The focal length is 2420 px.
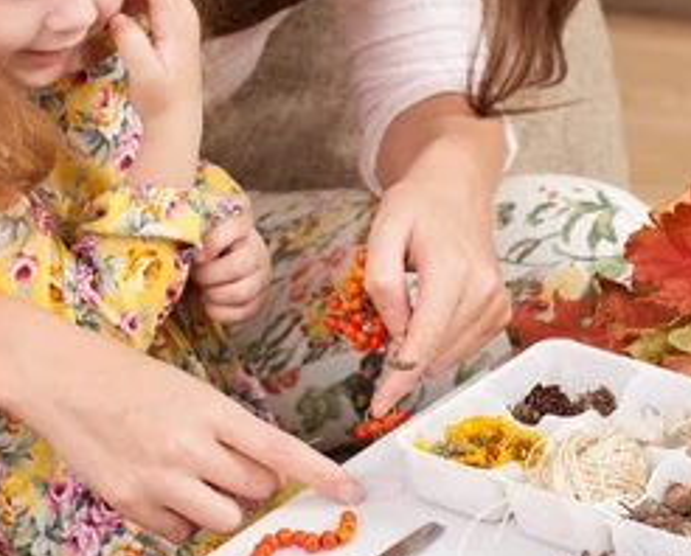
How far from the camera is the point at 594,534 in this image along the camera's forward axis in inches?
50.4

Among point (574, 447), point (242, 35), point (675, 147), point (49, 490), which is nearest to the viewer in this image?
point (574, 447)

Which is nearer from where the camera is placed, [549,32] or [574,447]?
[574,447]

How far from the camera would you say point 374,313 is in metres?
1.53

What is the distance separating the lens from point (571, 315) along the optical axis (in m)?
1.55

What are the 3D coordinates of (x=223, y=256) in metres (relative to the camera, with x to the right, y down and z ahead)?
(-0.08, -0.01, 1.61)

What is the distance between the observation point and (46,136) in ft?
4.91

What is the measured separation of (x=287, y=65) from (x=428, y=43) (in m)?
0.38

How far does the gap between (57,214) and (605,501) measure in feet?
1.59

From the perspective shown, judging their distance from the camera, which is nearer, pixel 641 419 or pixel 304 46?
pixel 641 419

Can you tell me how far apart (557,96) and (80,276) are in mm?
840

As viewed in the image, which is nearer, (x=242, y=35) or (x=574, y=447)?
(x=574, y=447)

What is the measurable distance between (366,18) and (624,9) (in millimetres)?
1911

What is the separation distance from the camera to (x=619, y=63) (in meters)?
3.55

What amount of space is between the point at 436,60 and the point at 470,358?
0.27 metres

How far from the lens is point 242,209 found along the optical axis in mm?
1616

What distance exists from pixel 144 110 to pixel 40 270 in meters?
0.12

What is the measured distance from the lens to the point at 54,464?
61.5 inches

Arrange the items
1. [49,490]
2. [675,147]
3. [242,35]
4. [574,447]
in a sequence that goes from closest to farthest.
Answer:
[574,447] → [49,490] → [242,35] → [675,147]

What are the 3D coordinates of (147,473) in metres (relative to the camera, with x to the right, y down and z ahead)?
(-0.11, 0.11, 1.40)

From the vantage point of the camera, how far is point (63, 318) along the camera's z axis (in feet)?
4.89

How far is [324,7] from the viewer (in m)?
2.19

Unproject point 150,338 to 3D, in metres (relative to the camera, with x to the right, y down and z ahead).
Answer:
(-0.13, 0.04, 1.59)
